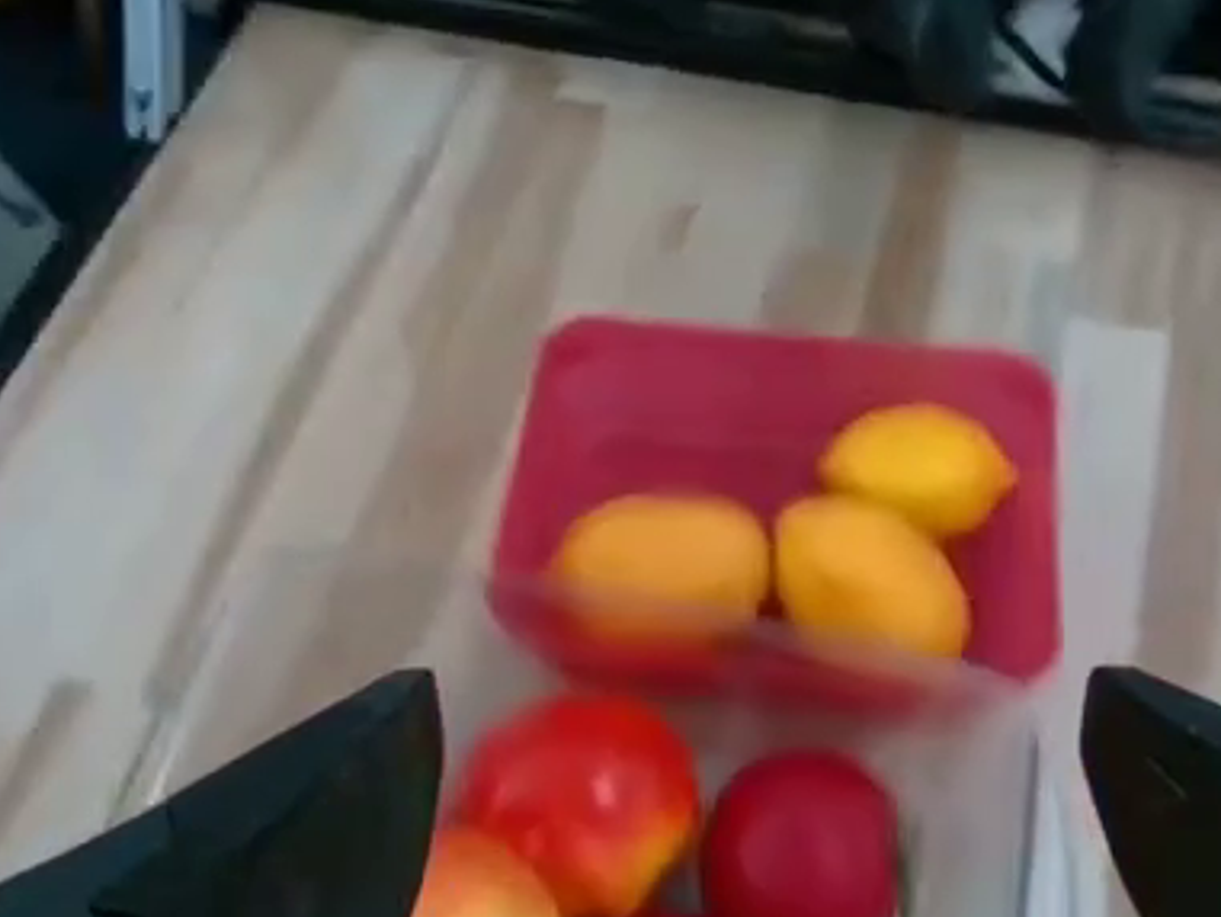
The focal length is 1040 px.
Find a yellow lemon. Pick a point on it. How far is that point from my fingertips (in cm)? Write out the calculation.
Where the fingertips would meet: pixel (764, 726), depth ≈ 10.9 cm
Yellow lemon: pixel (914, 456), depth ≈ 37.2 cm
Forward = object depth − fingertip depth = 37.2 − 10.9 = 26.3 cm
Right of the fingertips ≈ 7.9 cm
Down from the fingertips ≈ -5.2 cm
Straight-line distance = √(forward² + right² + down²) = √(26.3² + 7.9² + (-5.2)²) = 27.9 cm
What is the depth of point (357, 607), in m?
0.412
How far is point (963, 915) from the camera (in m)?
0.352
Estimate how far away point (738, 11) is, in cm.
52.2
